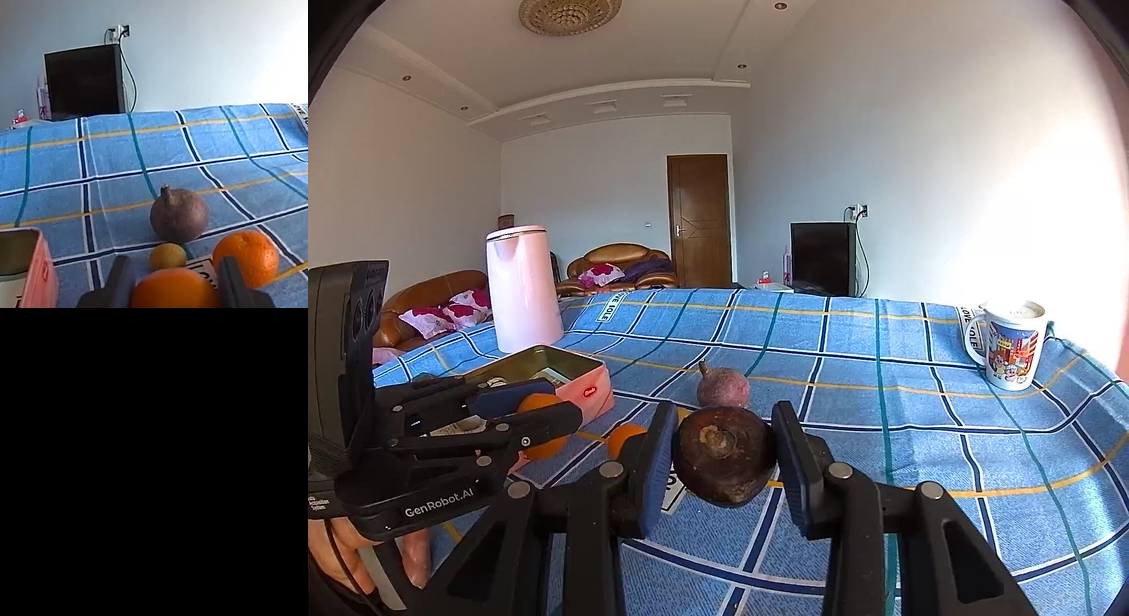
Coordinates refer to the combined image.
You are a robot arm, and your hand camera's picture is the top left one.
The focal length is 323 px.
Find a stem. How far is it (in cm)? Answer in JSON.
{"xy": [166, 193], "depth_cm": 25.7}
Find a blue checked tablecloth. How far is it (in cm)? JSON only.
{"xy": [132, 161], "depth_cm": 42.9}
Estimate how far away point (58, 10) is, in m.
2.006
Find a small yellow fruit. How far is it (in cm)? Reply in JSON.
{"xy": [168, 257], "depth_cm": 23.3}
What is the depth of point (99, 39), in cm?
182.7
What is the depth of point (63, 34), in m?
2.056
